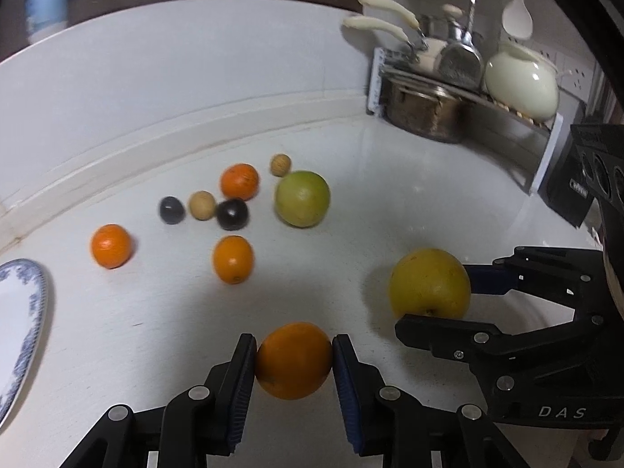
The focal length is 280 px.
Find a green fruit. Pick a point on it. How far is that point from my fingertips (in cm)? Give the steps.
Where the fingertips would meet: pixel (293, 343), depth ≈ 13.1 cm
Green fruit: pixel (303, 199), depth ≈ 22.5 cm
Ahead = object depth - fingertip depth = 22.5 - 13.1 = 9.4 cm
Right of the fingertips ≈ 0.8 cm
Down from the fingertips ≈ -9.5 cm
Total distance = √(ahead² + right² + down²) = √(9.4² + 0.8² + (-9.5)²) = 13.4 cm
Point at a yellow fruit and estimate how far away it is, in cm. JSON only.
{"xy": [429, 284], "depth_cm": 13.3}
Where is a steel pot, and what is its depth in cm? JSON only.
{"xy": [427, 110], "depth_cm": 42.9}
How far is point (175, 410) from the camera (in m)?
0.067
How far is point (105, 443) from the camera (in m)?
0.051
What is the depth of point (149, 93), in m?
0.285
